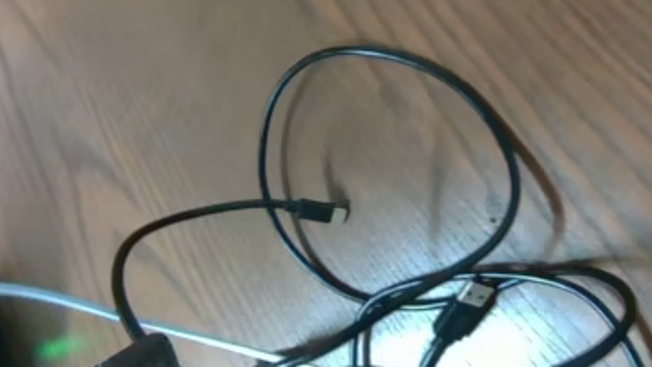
Q: How far is the point at (360,183) from where the picture was taken?
A: Around 30.9 centimetres.
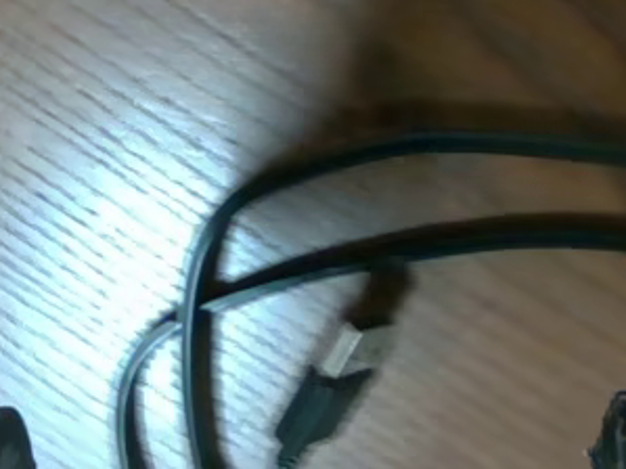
Q: How far is the point at (296,331) from where the picture was taken?
A: Around 14.2 centimetres.
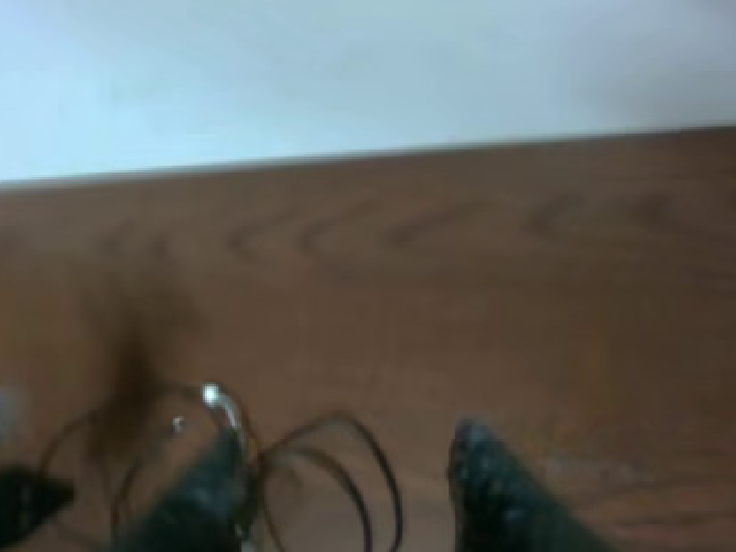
Q: How far is the point at (172,533) from where the picture was taken?
A: Around 6.1 centimetres.
